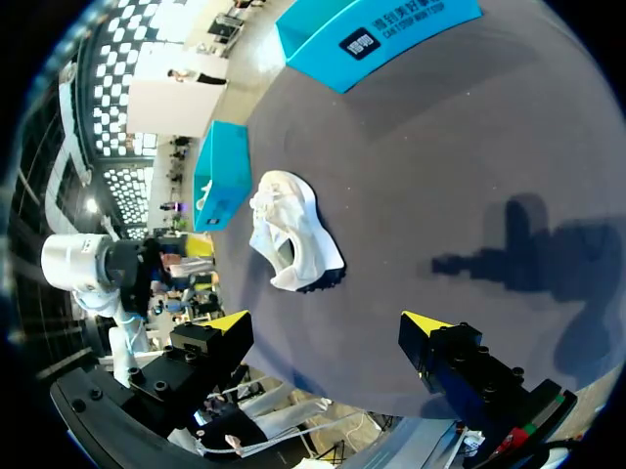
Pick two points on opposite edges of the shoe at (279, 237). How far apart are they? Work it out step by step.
Real size ≈ 13.5 cm
Endpoints: (254, 248), (319, 220)
Size in the image = √((319 - 254)² + (248 - 220)²) = 71 px
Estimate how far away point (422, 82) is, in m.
0.23
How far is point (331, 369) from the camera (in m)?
0.40
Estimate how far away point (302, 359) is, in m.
0.48
